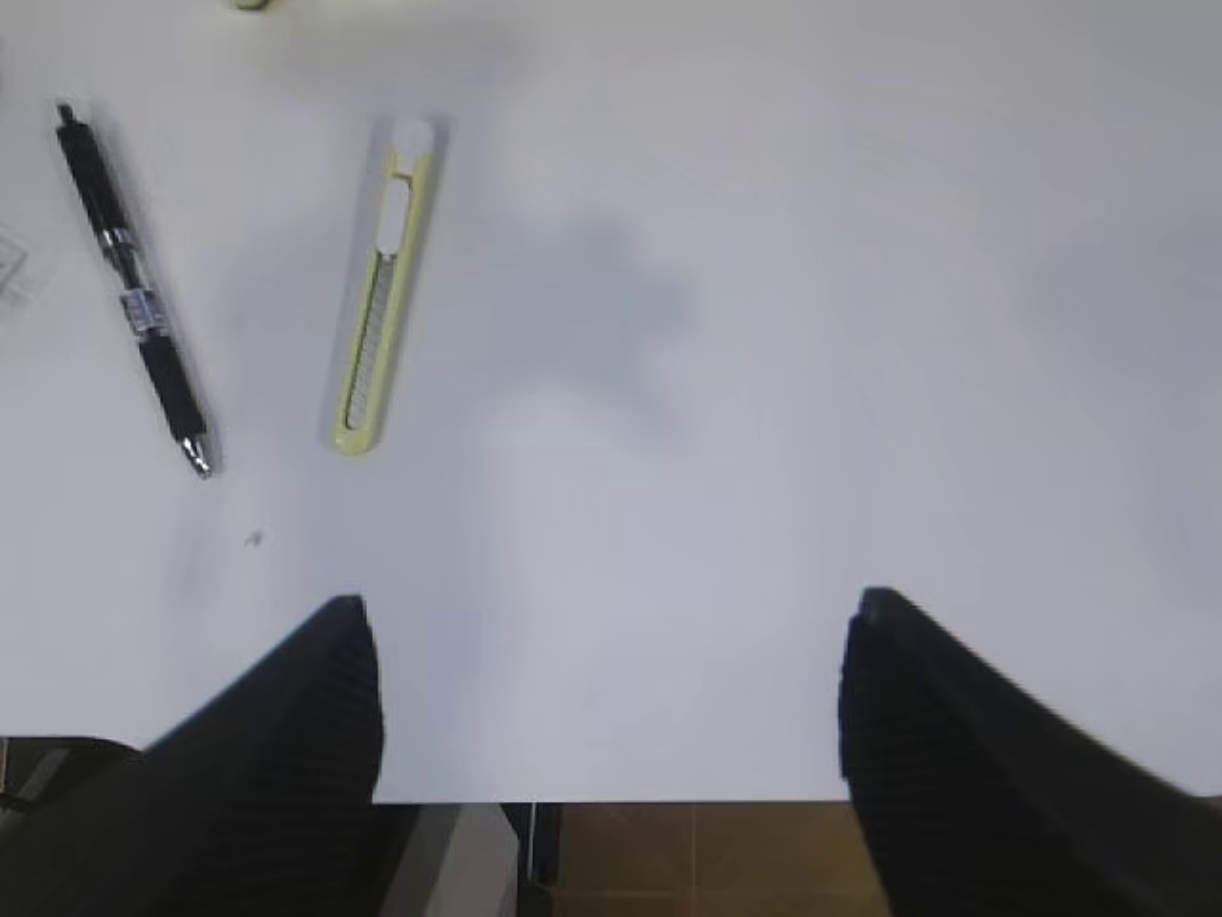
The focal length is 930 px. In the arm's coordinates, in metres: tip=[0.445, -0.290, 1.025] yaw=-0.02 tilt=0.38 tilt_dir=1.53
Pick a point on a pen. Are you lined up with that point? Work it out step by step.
Pen: at (142, 306)
Going straight down, the gripper lands at: (589, 462)
Offset right in the picture: about -0.160 m
Offset up in the picture: about 0.057 m
Picture right, in the arm's axes = (cos(yaw), sin(yaw)) = (cos(-0.02), sin(-0.02)) = (1.000, -0.020)
Picture up, in the arm's axes = (-sin(yaw), cos(yaw)) = (0.020, 1.000)
Move = offset right * picture right + offset up * picture up = -0.160 * (1.000, -0.020) + 0.057 * (0.020, 1.000) = (-0.159, 0.060) m
Target = tip + move = (0.445, -0.290) + (-0.159, 0.060) = (0.286, -0.230) m
Distance to move = sqrt((-0.159)^2 + 0.060^2) = 0.170 m
Lined up (within 0.02 m)? 0.170 >= 0.02, so no
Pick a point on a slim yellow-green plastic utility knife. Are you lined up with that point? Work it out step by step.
Slim yellow-green plastic utility knife: at (405, 186)
Going straight down, the gripper lands at: (589, 462)
Offset right in the picture: about -0.067 m
Offset up in the picture: about 0.102 m
Picture right, in the arm's axes = (cos(yaw), sin(yaw)) = (cos(-0.02), sin(-0.02)) = (1.000, -0.020)
Picture up, in the arm's axes = (-sin(yaw), cos(yaw)) = (0.020, 1.000)
Move = offset right * picture right + offset up * picture up = -0.067 * (1.000, -0.020) + 0.102 * (0.020, 1.000) = (-0.065, 0.103) m
Target = tip + move = (0.445, -0.290) + (-0.065, 0.103) = (0.380, -0.187) m
Distance to move = sqrt((-0.065)^2 + 0.103^2) = 0.122 m
Lined up (within 0.02 m)? 0.122 >= 0.02, so no
